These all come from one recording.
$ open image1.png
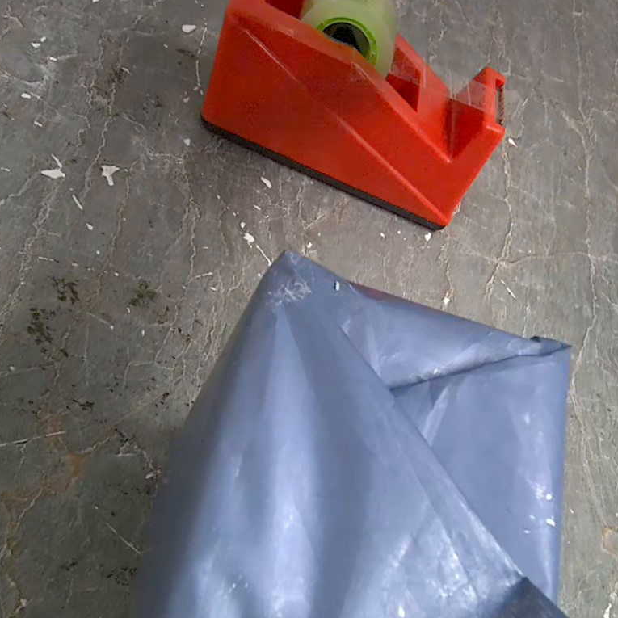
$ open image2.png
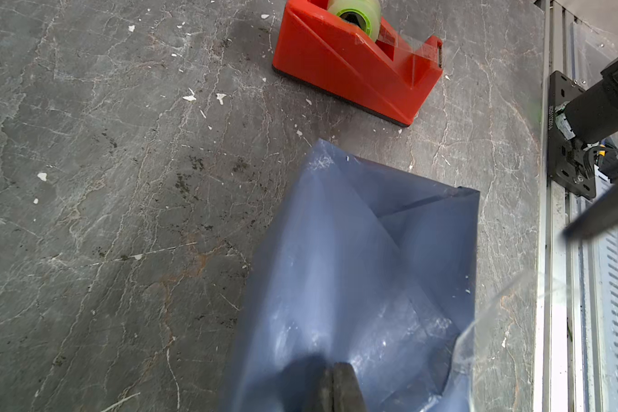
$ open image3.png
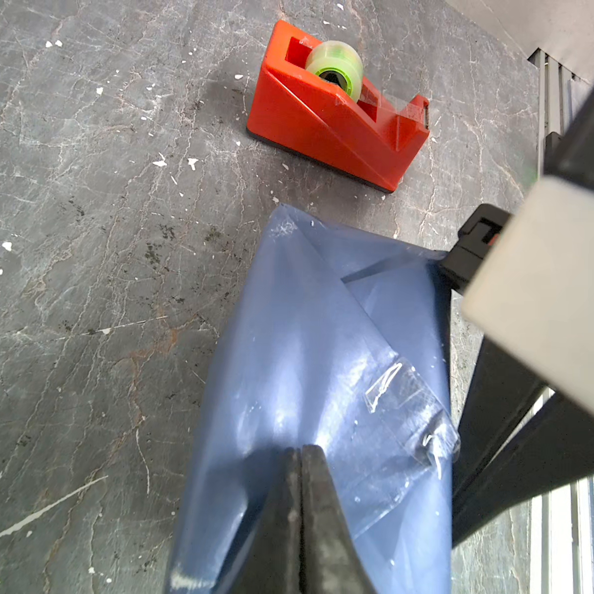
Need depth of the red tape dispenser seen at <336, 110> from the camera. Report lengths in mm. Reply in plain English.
Maybe 266 millimetres.
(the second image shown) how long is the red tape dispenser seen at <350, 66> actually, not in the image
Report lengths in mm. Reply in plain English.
Estimated 143 millimetres.
